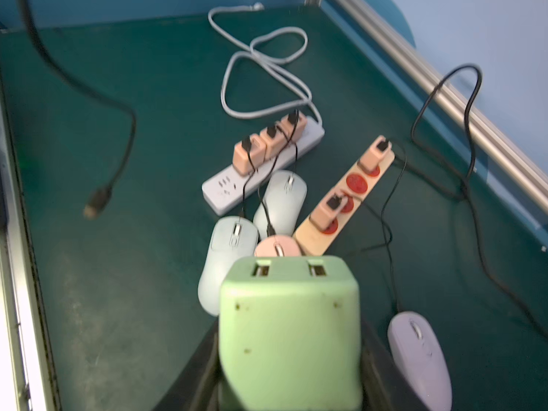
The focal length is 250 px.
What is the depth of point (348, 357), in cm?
7.7
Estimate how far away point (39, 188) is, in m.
0.33
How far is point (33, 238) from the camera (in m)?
0.30
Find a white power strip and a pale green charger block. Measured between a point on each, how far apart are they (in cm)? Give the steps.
White power strip: pixel (222, 190), depth ≈ 36.2 cm
Pale green charger block: pixel (290, 312), depth ≈ 7.5 cm
Difference across the image ≈ 9.9 cm
Depth difference = 36.2 - 7.5 = 28.7 cm
Total distance = √(difference across the image² + depth difference²) = √(9.9² + 28.7²) = 30.4 cm
